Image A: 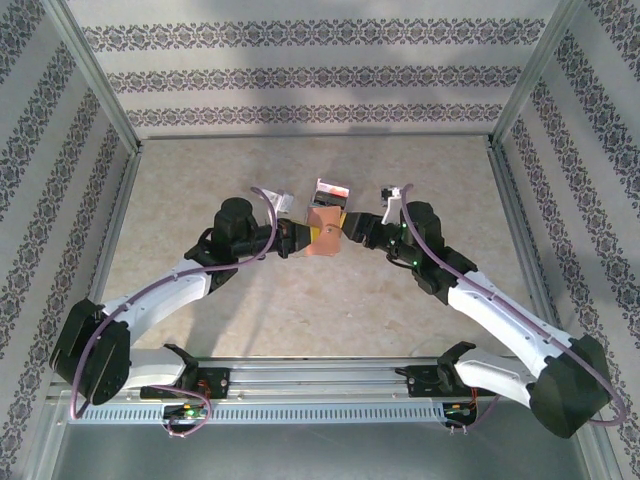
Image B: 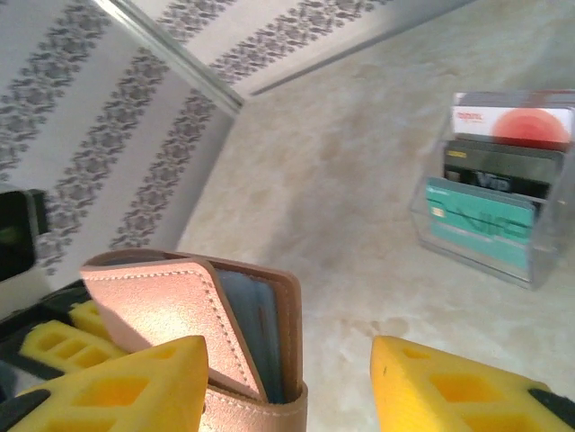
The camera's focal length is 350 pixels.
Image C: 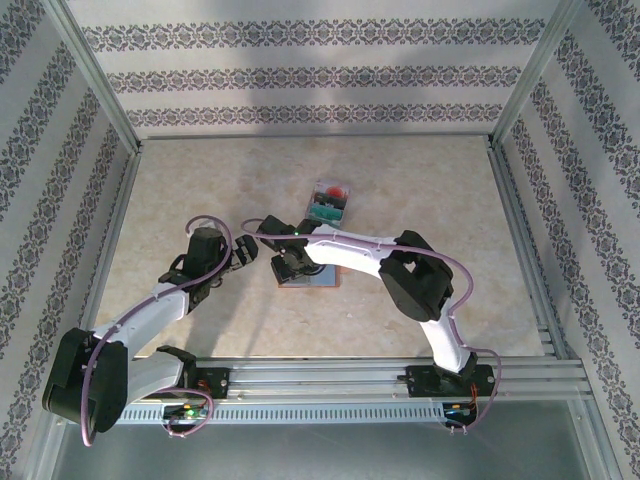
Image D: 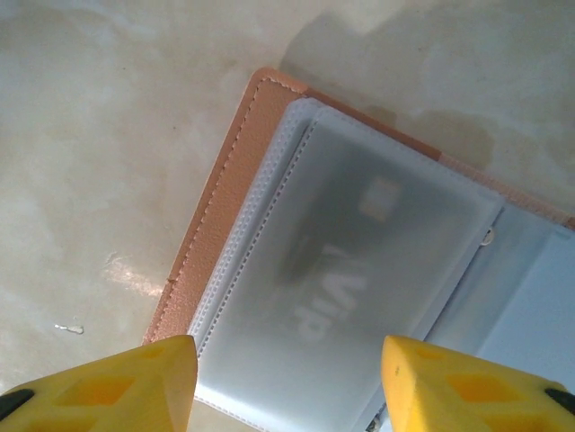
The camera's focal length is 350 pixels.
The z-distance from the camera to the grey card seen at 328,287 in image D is 104 mm.
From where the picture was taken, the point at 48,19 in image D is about 102 mm away.
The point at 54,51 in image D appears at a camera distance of 103 mm.
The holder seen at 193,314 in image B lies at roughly 108 mm from the camera.
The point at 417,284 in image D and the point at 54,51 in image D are 126 mm apart.
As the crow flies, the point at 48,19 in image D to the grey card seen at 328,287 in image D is 113 mm.
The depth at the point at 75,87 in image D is 105 mm.
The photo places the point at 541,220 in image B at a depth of 236 mm.
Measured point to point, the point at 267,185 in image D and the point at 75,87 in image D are 65 mm apart.
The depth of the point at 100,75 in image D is 104 mm.
